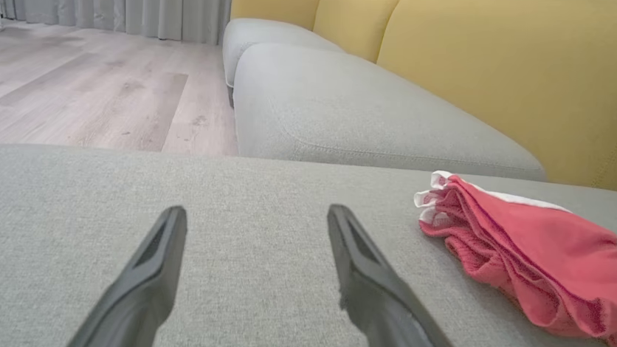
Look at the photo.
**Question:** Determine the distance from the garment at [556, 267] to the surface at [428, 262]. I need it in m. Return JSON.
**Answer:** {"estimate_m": 0.079}

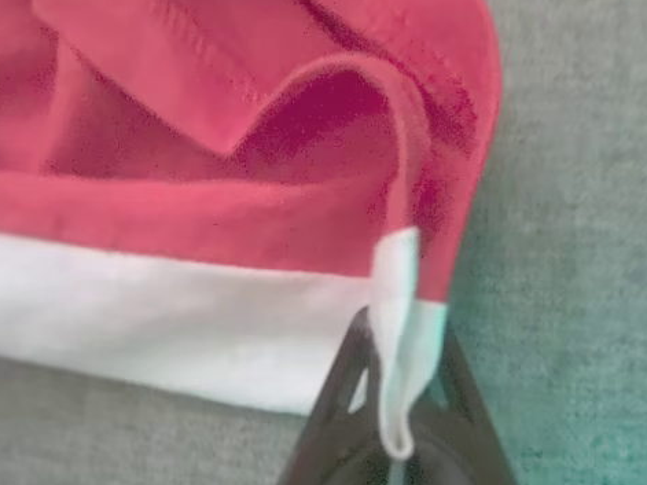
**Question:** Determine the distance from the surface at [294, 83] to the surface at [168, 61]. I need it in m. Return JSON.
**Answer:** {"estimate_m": 0.025}

